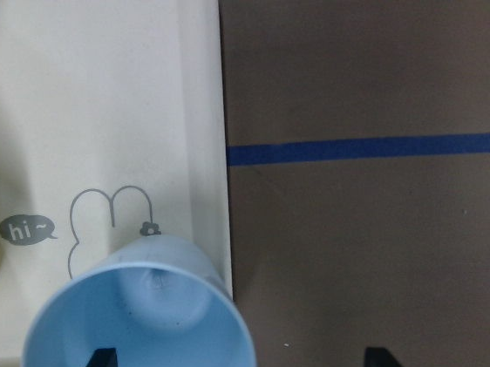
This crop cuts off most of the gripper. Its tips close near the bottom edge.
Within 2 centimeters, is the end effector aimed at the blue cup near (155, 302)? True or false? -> false
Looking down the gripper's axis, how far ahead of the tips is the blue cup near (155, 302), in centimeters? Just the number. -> 5.6
